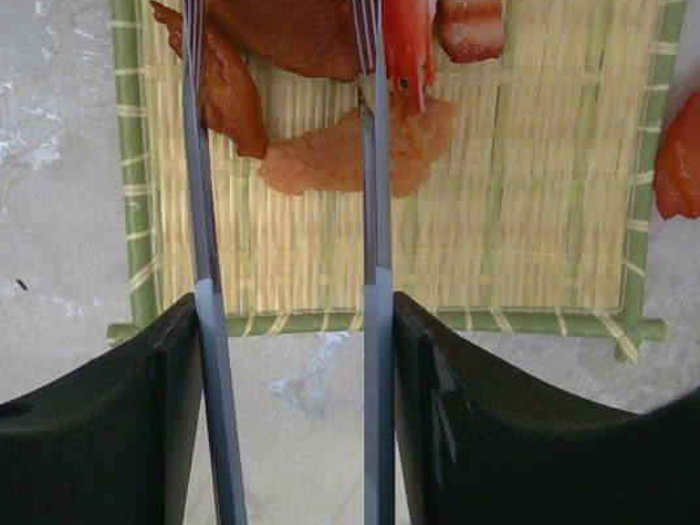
Fingertips to the food at pixel x=698, y=165, what's the distance? In metres, please. Answer: 0.178 metres
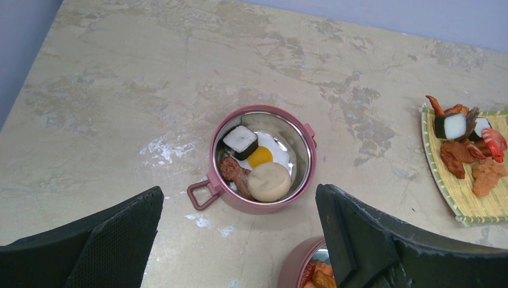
Fingertips to the egg at pixel x=269, y=153, what's the distance? In metres, please. Answer: 0.252 metres
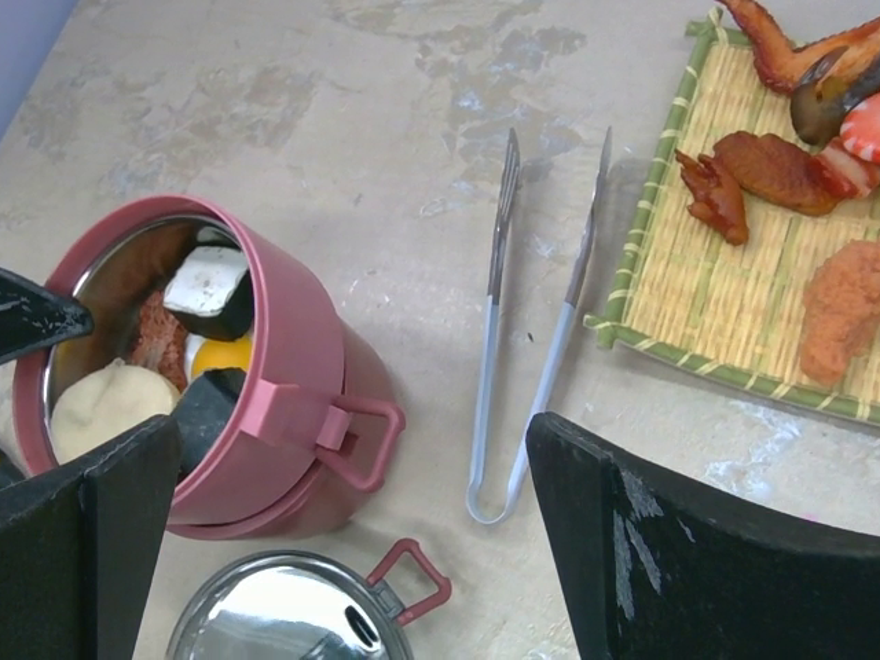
Fingertips to the brown chunk at pixel x=858, y=292, what's the distance? In metres, please. Answer: 0.265 metres
